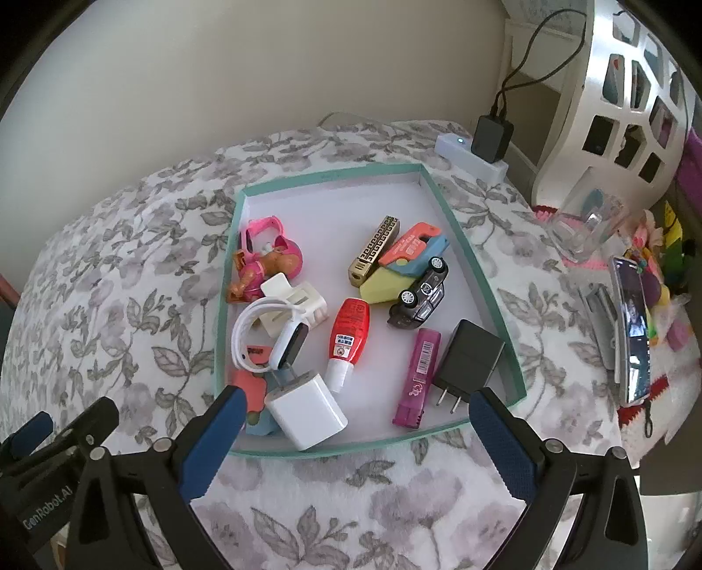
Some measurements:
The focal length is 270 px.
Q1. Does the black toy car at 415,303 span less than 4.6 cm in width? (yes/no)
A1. yes

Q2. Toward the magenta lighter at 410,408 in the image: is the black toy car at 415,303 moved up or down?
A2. down

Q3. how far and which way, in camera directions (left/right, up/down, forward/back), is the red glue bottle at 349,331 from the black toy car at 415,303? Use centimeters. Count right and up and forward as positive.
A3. [-4.9, -2.1, 0.4]

